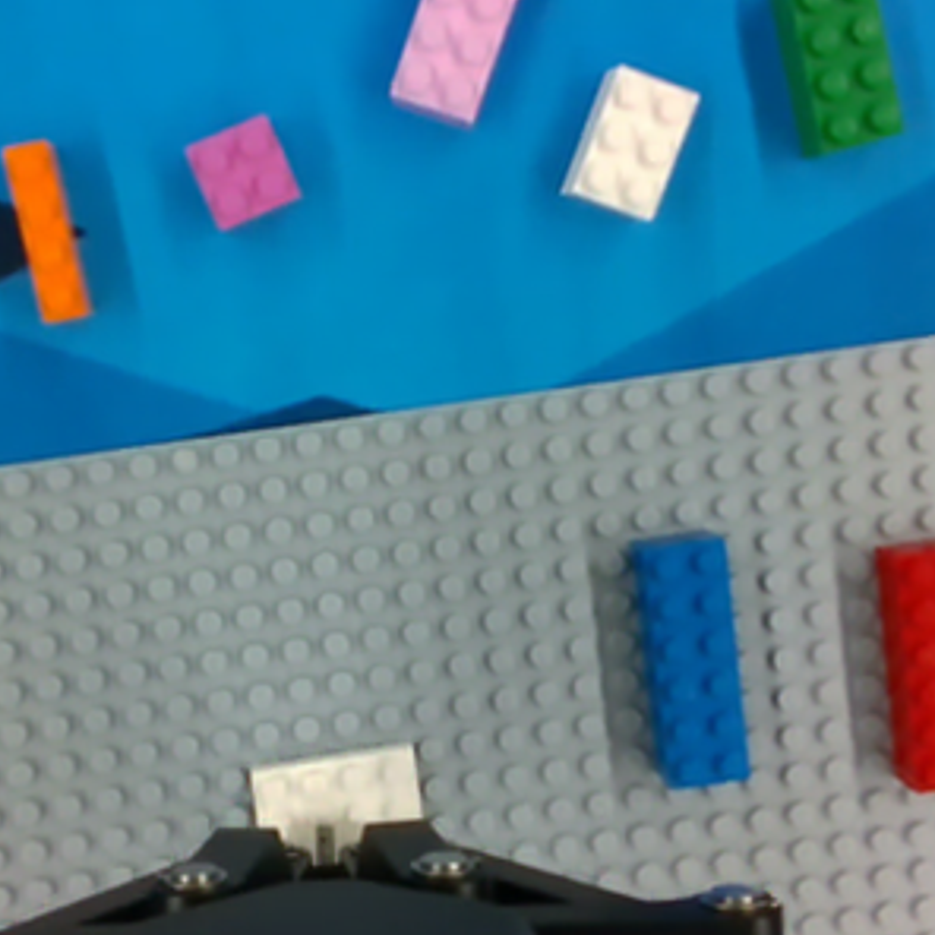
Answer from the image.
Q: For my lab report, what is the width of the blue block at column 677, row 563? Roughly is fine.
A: 17 mm
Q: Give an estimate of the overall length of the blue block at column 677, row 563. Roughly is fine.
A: 48 mm
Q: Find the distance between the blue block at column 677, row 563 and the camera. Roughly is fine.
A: 270 mm
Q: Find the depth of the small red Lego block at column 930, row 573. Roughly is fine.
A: 274 mm
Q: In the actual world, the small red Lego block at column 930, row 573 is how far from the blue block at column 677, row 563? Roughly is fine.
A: 49 mm
